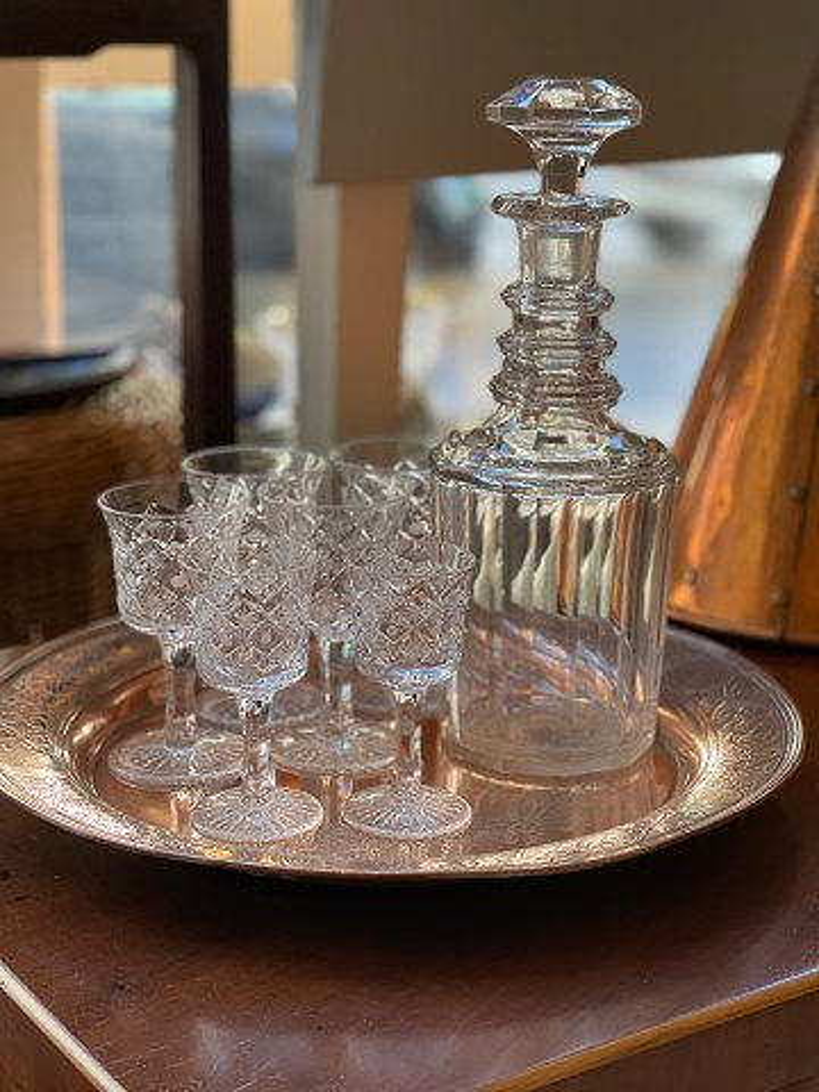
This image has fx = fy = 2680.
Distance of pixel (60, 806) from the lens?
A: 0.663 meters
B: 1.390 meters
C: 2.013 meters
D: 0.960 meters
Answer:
D: 0.960 meters
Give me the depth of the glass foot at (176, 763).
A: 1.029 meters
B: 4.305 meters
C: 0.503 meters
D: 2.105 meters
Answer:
A: 1.029 meters
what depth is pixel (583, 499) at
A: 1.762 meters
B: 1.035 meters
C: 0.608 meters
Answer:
B: 1.035 meters
